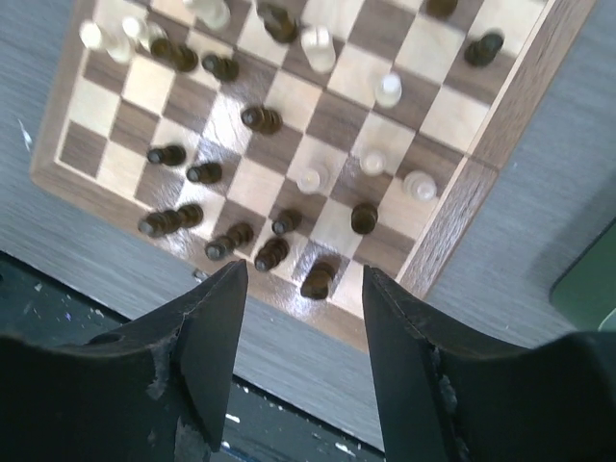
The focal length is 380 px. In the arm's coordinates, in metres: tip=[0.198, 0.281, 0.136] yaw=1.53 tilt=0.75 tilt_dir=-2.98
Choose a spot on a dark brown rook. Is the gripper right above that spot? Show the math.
Dark brown rook: at (318, 283)
Where the gripper would land: (332, 238)
Gap right in the picture ≈ -0.004 m
Gap up in the picture ≈ -0.020 m
Picture right, in the arm's axes = (cos(yaw), sin(yaw)) = (cos(1.53), sin(1.53)) = (0.041, 0.999)
Picture up, in the arm's axes = (-sin(yaw), cos(yaw)) = (-0.999, 0.041)
Move = gap right · picture right + gap up · picture up = -0.004 · (0.041, 0.999) + (-0.020) · (-0.999, 0.041) = (0.020, -0.005) m
Target = tip + move = (0.198, 0.281) + (0.020, -0.005) = (0.218, 0.276) m
Length of the move = √(0.020² + (-0.005)²) = 0.021 m
Lined up (within 0.02 m)? 0.021 ≥ 0.02, so no
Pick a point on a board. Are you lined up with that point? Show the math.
Board: at (454, 127)
Where the gripper would land: (332, 238)
Gap right in the picture ≈ 0.070 m
Gap up in the picture ≈ 0.069 m
Picture right, in the arm's axes = (cos(yaw), sin(yaw)) = (cos(1.53), sin(1.53)) = (0.041, 0.999)
Picture up, in the arm's axes = (-sin(yaw), cos(yaw)) = (-0.999, 0.041)
Move = gap right · picture right + gap up · picture up = 0.070 · (0.041, 0.999) + 0.069 · (-0.999, 0.041) = (-0.066, 0.073) m
Target = tip + move = (0.198, 0.281) + (-0.066, 0.073) = (0.132, 0.354) m
Length of the move = √((-0.066)² + 0.073²) = 0.098 m
Lined up (within 0.02 m)? 0.098 ≥ 0.02, so no
